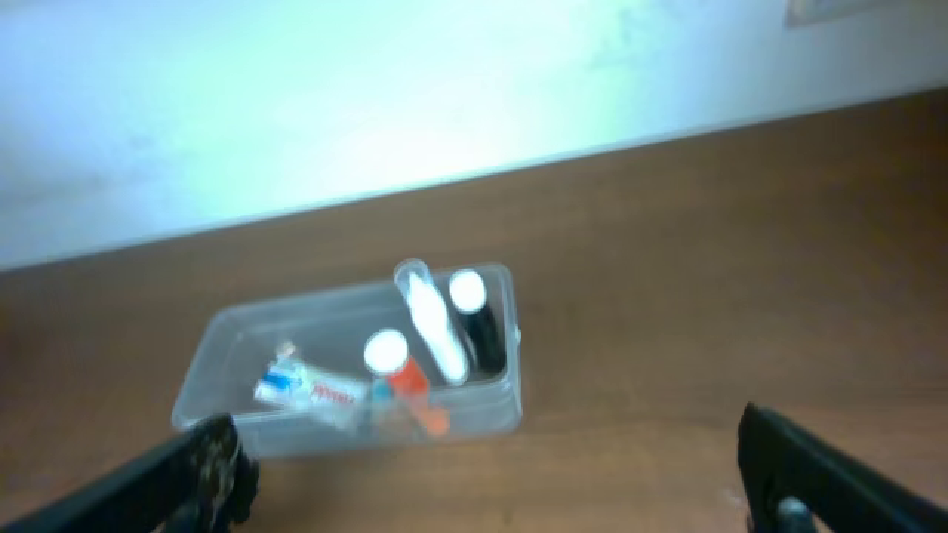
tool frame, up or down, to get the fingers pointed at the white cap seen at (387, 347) The gripper should go down.
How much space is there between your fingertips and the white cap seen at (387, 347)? Something like 11.3 in.
